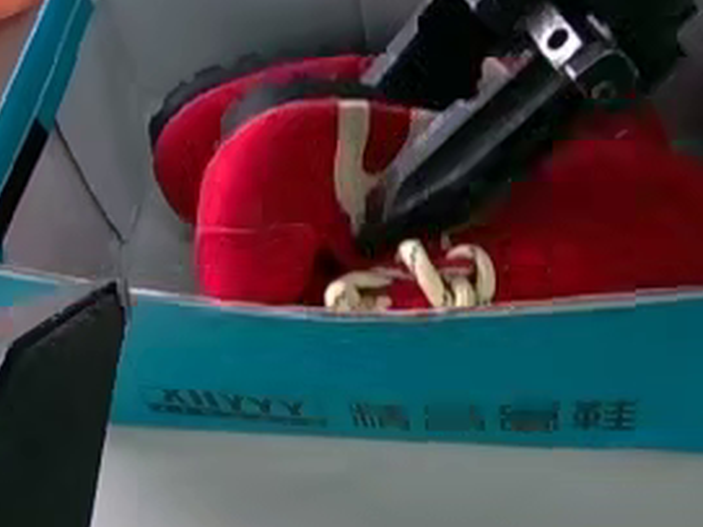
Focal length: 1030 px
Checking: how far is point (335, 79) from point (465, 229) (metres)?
Roughly 0.06 m.
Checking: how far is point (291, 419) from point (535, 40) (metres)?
Roughly 0.13 m.
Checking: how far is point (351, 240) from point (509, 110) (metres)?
Roughly 0.06 m.
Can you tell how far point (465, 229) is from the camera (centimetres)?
I'd say 26 cm.
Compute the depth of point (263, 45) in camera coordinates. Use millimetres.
It's about 342 mm away.
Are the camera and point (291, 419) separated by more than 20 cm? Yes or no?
Yes.
